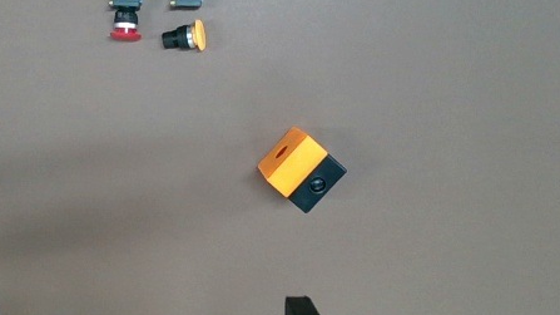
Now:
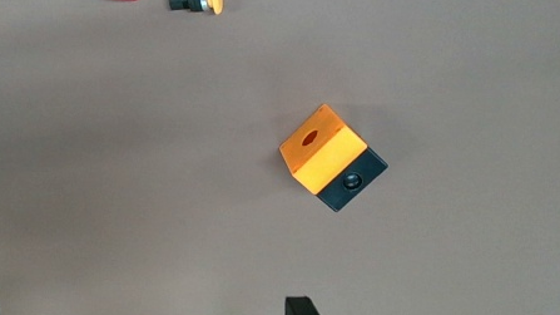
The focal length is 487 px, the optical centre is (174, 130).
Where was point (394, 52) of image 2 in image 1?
[347, 82]
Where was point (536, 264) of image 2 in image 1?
[495, 274]
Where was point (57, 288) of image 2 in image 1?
[60, 302]
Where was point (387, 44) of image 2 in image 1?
[341, 76]
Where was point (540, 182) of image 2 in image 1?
[485, 196]
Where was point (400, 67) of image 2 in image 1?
[354, 94]
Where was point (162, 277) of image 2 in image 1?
[156, 291]
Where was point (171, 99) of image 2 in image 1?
[164, 123]
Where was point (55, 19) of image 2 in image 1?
[70, 56]
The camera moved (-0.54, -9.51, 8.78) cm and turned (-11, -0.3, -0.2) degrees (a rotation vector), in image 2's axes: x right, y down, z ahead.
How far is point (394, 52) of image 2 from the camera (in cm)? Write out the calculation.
Match in image 1: (347, 82)
Lens distortion: small
Without the rotation = (347, 82) rotated by (11, 0.3, 0.2) degrees = (357, -15)
Disparity in y = -15 − 52 = -67 px
Pixels from centre = -15 − 130 = -145 px
Depth = (focal length × move down − pixels from centre × move ahead) / disparity = (487 × (-9.51) − (-145) × 8.78) / (-67) = (-4631.37 − (-1273.1)) / (-67) = -3358.27 / (-67) = 50.1 cm
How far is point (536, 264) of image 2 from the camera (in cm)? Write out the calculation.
Match in image 1: (495, 274)
Lens distortion: small
Without the rotation = (495, 274) rotated by (11, 0.3, 0.2) degrees = (486, 178)
Disparity in y = 178 − 264 = -86 px
Pixels from centre = 178 − 130 = 48 px
Depth = (focal length × move down − pixels from centre × move ahead) / disparity = (487 × (-9.51) − 48 × 8.78) / (-86) = (-4631.37 − 421.44) / (-86) = -5052.81 / (-86) = 58.8 cm
